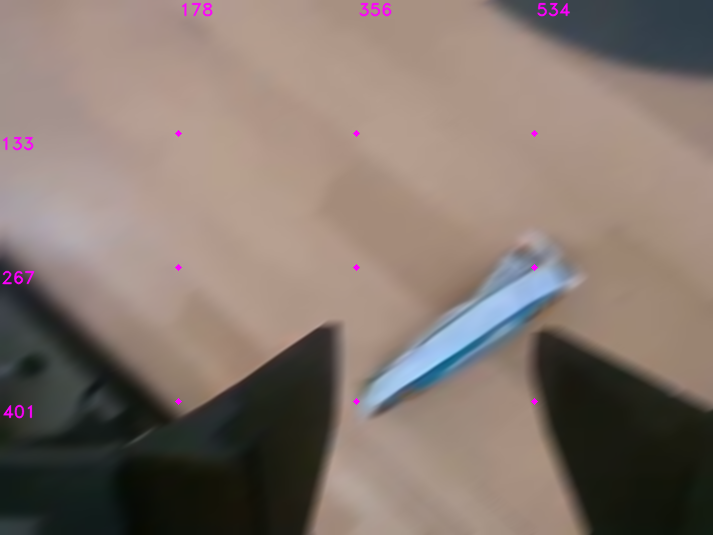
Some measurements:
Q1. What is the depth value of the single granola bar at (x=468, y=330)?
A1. 24.7 centimetres

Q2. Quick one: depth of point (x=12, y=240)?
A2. 42.6 centimetres

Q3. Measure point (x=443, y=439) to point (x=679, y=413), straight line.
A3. 24.3 centimetres

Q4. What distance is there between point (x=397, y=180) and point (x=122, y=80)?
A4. 21.9 centimetres

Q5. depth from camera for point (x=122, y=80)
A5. 34.9 centimetres

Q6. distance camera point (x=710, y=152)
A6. 21.1 centimetres

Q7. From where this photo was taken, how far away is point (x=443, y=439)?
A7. 28.8 centimetres

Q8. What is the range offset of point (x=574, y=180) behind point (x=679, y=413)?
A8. 17.5 centimetres

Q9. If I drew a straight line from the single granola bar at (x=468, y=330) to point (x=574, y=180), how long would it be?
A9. 9.4 centimetres

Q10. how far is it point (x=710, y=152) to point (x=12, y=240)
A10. 50.7 centimetres

